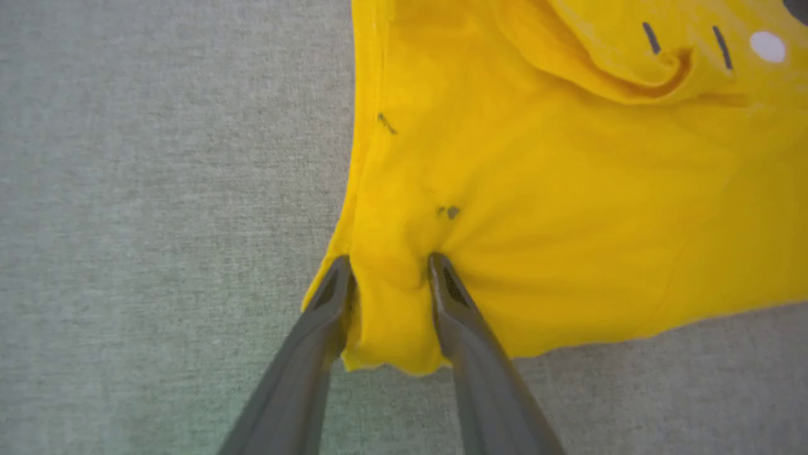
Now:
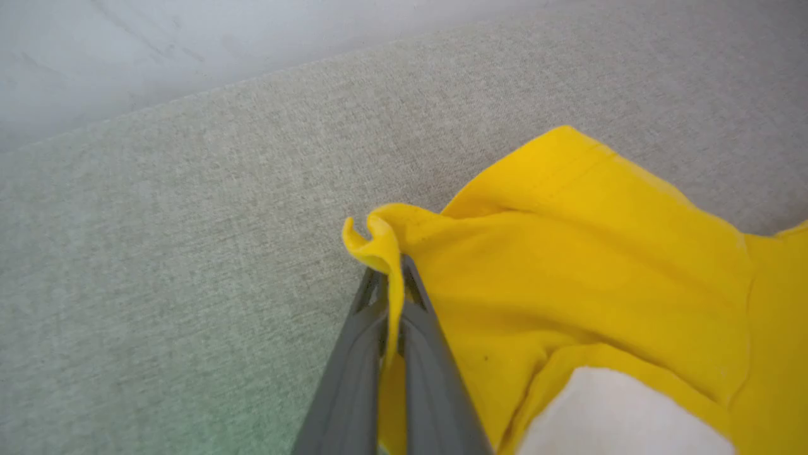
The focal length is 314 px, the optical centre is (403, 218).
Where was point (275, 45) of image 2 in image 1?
out of view
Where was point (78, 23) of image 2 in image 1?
out of view
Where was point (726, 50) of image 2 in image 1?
out of view
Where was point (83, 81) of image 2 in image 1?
out of view
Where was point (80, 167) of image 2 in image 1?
out of view
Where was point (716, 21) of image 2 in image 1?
out of view
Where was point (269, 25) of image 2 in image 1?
out of view
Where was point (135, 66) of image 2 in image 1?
out of view
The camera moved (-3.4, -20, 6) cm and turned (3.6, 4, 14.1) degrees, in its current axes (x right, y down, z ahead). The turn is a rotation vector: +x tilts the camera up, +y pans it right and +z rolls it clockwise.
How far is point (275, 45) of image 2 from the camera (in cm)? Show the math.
In image 1: out of view, so can't triangulate
Depth: about 22.8 cm
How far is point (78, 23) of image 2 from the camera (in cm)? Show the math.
In image 1: out of view, so can't triangulate
Depth: about 17.3 cm
